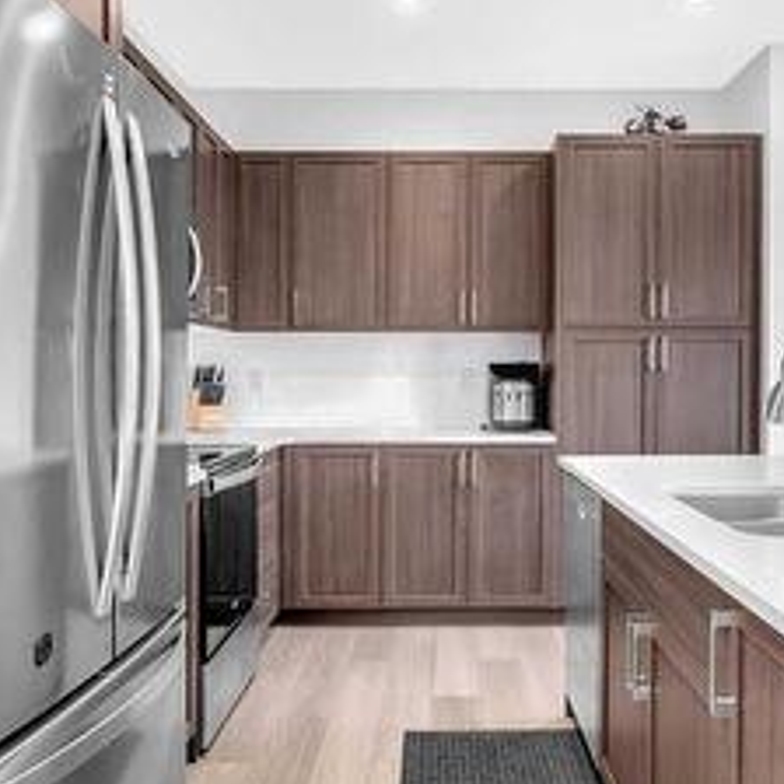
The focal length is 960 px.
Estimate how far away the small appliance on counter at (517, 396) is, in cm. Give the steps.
Endpoints: (517, 361), (517, 431)
Actual size ~ 34.9 cm
Size in the image = 431 - 361 = 70 px
Depth = focal length * actual size / size in the image = 960 * 34.9 / 70 = 478.6 cm
